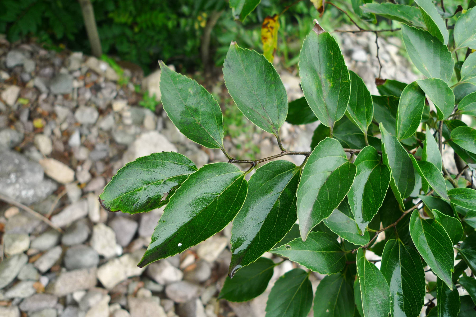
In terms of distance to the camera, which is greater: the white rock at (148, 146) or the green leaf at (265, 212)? I think the white rock.
